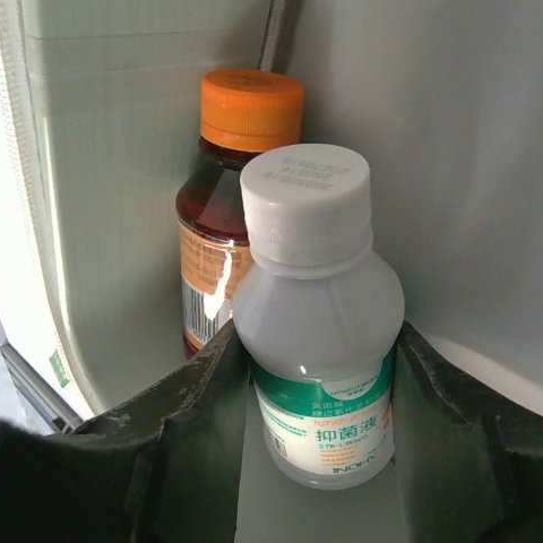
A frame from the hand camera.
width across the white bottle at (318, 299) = 1.6 inches
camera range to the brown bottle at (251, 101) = 4.9 inches
